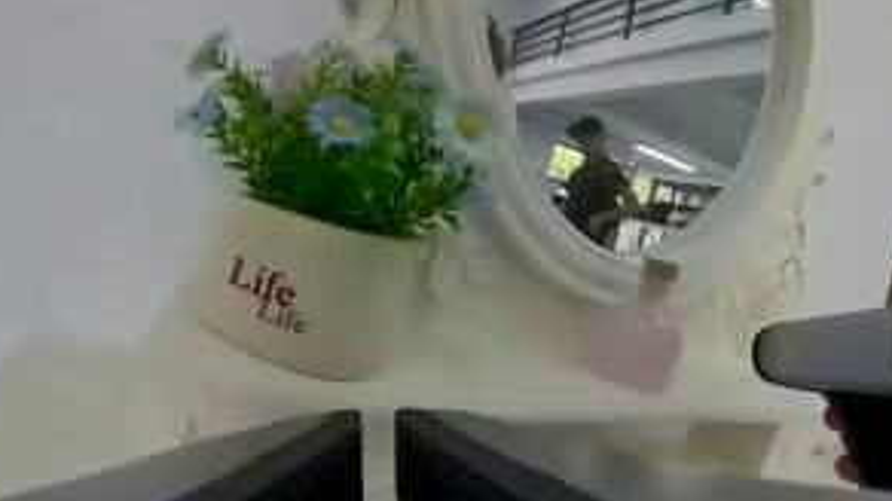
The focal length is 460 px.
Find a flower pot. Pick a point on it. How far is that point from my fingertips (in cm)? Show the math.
Where the fingertips would meet: at (420, 398), depth ≈ 11.0 cm
Flower pot: at (313, 300), depth ≈ 22.0 cm
Forward = object depth - fingertip depth = 22.0 - 11.0 = 11.0 cm
Right of the fingertips ≈ -4.5 cm
Down from the fingertips ≈ 0.3 cm
Total distance = √(forward² + right² + down²) = √(11.0² + (-4.5)² + 0.3²) = 11.9 cm
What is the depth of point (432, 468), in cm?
8.6
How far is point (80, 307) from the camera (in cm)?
33.6
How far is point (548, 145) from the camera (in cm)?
38.8
